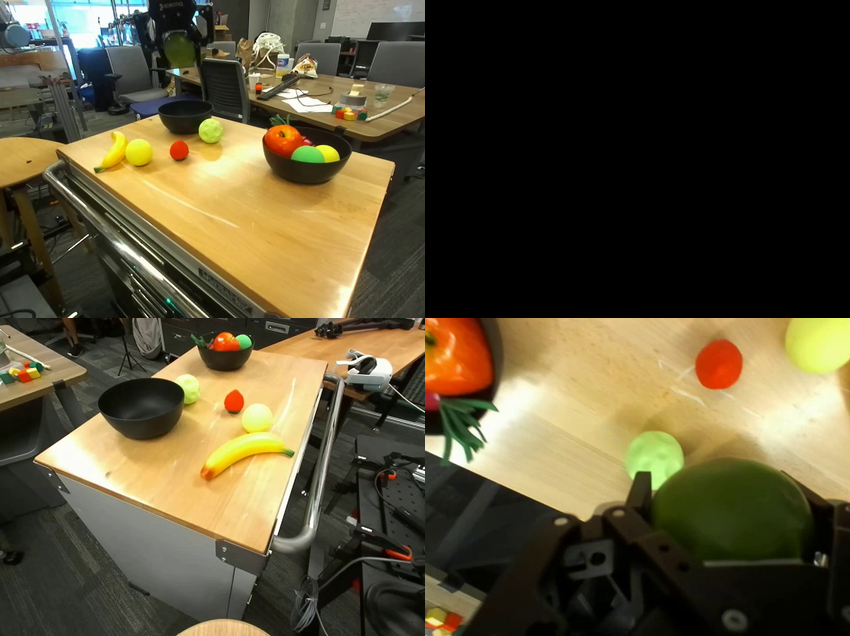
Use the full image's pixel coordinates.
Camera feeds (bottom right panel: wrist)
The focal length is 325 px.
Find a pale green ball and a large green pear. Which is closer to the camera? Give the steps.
Pale green ball: at (654, 456), depth ≈ 33.4 cm
Large green pear: at (734, 513), depth ≈ 11.6 cm
Compare the depths: 11.6 < 33.4
Closer to the camera: large green pear
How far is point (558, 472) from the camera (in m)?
0.412
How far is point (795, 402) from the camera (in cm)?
34.4
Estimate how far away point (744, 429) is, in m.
0.366
